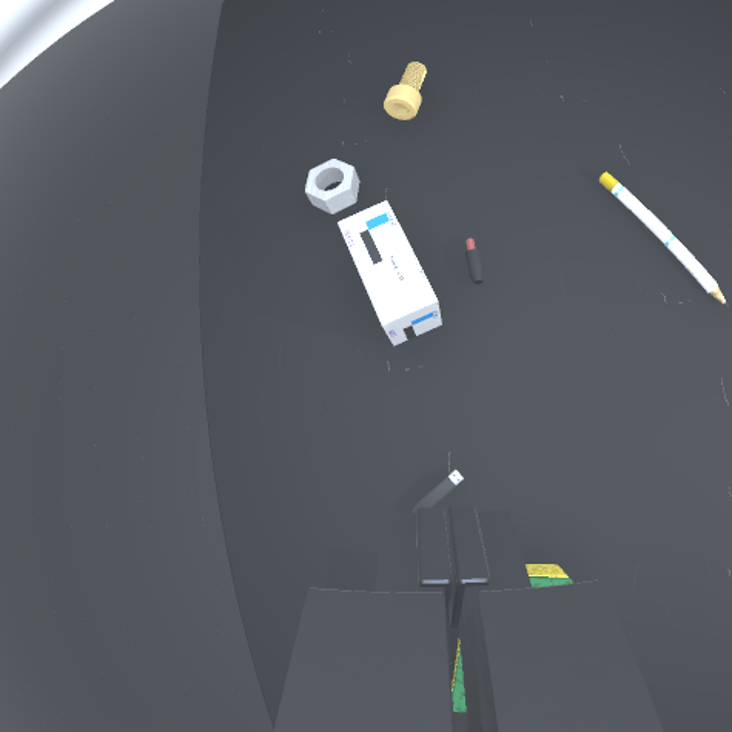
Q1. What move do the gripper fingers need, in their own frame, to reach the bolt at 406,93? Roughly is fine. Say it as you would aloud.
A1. left: one centimetre; up: nineteen centimetres; forward: thirty centimetres

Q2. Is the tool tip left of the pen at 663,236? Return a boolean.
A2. true

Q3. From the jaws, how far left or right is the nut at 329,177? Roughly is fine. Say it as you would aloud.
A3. left: seven centimetres

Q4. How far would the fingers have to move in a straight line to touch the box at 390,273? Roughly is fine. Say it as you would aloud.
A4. nineteen centimetres

